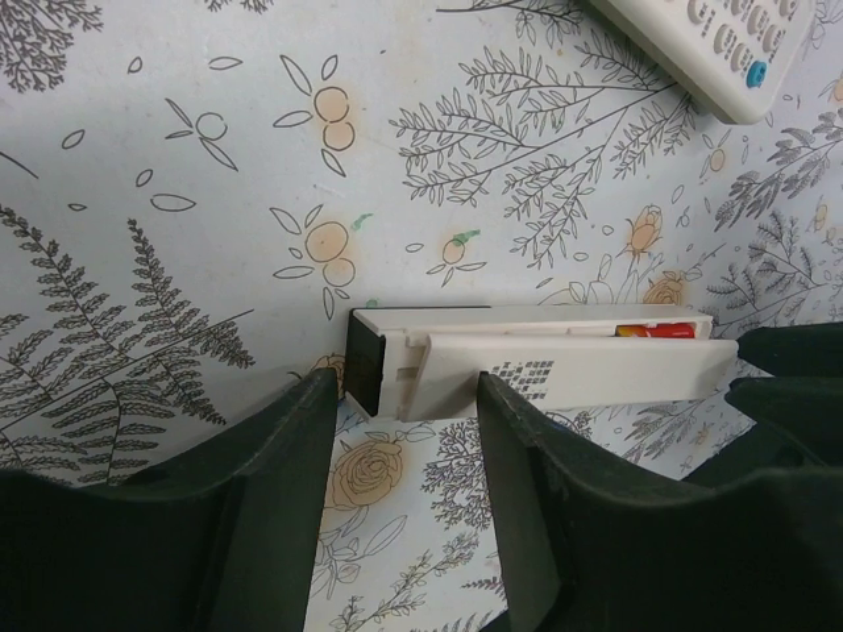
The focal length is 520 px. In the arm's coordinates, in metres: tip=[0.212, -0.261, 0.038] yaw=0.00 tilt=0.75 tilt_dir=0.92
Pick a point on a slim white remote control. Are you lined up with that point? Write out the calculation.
Slim white remote control: at (730, 49)
Spot straight below the gripper: (406, 383)
Offset right in the image ≈ 0.115 m
Offset up in the image ≈ 0.097 m
Image right, in the arm's axes = (cos(yaw), sin(yaw)) = (cos(0.00), sin(0.00)) = (1.000, 0.000)
Image up, in the arm's axes = (-sin(yaw), cos(yaw)) = (0.000, 1.000)
Move = offset right × image right + offset up × image up = 0.115 × (1.000, 0.000) + 0.097 × (0.000, 1.000) = (0.115, 0.097) m
Target = tip + move = (0.212, -0.261) + (0.115, 0.097) = (0.327, -0.164) m
Length of the move = √(0.115² + 0.097²) = 0.150 m
Lined up (within 0.02 m)? 0.150 ≥ 0.02, so no
